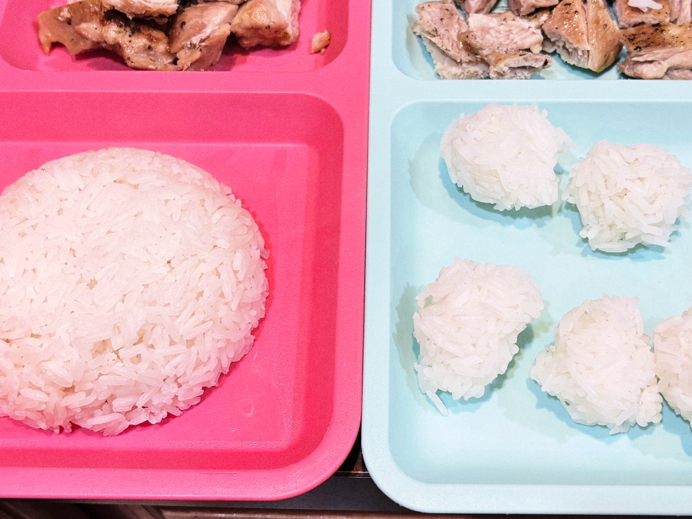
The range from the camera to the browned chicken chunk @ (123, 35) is 294 mm.
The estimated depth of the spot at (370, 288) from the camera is 240 mm.
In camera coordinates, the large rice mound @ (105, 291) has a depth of 241 mm.
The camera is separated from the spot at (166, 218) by 254 mm.
